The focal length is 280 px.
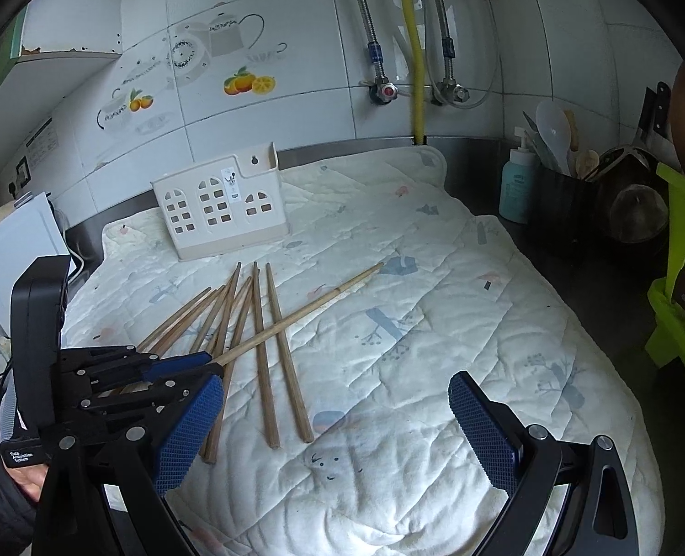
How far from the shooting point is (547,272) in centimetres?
27.6

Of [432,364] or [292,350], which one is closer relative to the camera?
[432,364]

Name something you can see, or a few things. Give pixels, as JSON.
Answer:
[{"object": "white appliance", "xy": [11, 246]}]

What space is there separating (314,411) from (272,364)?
0.057m

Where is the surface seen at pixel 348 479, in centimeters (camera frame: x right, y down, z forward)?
(0.5, 11.4, 13.0)

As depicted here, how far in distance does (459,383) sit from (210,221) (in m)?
0.389

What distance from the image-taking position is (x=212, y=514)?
0.111 m

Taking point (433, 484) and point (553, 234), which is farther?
point (553, 234)

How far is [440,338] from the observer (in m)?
0.213

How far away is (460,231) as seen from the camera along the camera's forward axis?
14.02 inches

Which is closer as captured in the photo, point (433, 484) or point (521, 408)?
point (433, 484)

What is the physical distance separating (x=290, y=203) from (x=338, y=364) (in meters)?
0.387

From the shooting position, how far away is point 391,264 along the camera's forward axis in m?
0.311

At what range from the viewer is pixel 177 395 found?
0.460 feet

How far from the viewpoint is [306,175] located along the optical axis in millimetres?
498

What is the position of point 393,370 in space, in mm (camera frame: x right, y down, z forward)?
(37, 67, 195)

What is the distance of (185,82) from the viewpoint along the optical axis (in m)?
0.392

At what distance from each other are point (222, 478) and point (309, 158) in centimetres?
50.5
